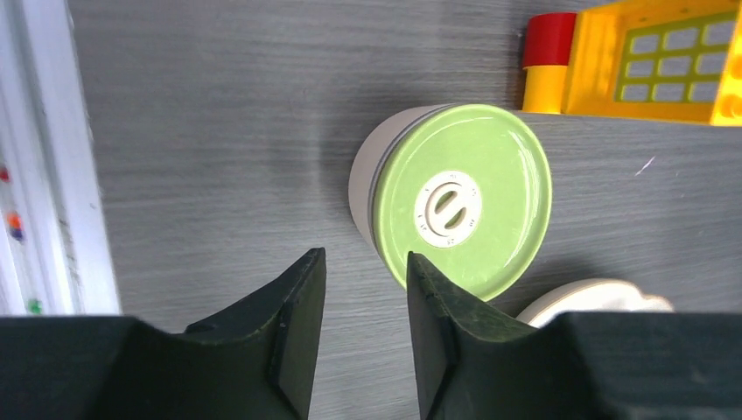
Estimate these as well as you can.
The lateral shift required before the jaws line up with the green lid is 0.055 m right.
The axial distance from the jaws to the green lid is 0.059 m.
